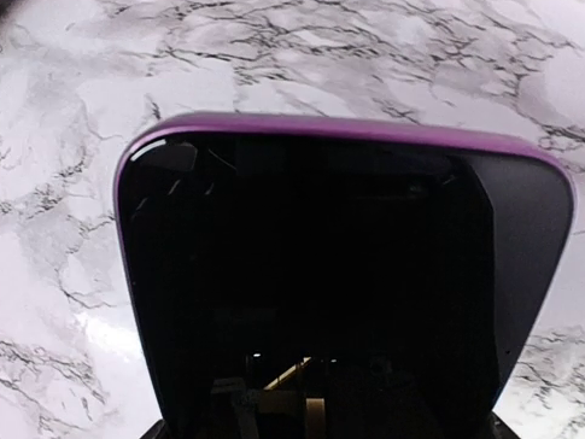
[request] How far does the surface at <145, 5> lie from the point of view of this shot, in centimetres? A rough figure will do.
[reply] Roughly 18 cm.
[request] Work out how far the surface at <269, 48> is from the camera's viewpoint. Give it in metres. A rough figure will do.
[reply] Looks like 0.18 m.
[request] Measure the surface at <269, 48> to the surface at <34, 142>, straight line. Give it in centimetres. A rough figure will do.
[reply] Approximately 13 cm.
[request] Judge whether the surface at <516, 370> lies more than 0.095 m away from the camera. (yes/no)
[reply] yes
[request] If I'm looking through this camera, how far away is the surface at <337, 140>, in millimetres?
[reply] Depth: 62 mm.
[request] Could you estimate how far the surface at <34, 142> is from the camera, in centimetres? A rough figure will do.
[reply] Maybe 18 cm.
